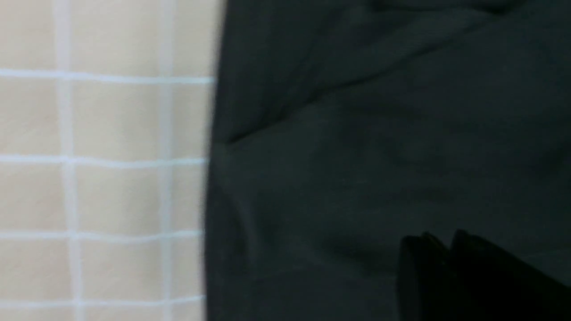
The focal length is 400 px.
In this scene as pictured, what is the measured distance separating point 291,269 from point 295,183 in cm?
5.1

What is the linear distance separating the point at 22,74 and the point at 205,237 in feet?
0.374

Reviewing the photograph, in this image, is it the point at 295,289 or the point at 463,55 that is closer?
the point at 463,55

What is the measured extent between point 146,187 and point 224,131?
0.161 feet

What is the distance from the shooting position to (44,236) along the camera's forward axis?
20.7 cm

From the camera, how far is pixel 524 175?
215mm

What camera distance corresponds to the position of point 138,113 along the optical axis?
0.624ft

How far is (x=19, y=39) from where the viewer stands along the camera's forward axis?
177 millimetres

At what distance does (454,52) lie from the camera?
0.624 feet

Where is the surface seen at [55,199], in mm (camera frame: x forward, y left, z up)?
(201, 115, -17)

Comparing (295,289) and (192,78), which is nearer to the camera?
(192,78)

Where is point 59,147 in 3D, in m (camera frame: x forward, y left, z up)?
(0.193, 0.109, 0.008)

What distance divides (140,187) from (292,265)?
91 mm

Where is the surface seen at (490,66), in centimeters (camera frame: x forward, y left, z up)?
(19.6, -9.8, 4.8)

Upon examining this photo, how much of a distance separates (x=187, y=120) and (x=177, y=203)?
4.4 cm

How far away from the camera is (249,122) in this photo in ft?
0.640

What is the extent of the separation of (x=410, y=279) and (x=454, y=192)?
12.9cm

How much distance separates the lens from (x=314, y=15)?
0.181 m

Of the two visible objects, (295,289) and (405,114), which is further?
(295,289)

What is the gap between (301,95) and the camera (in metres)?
0.192

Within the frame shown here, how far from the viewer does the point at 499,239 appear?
22.7 cm
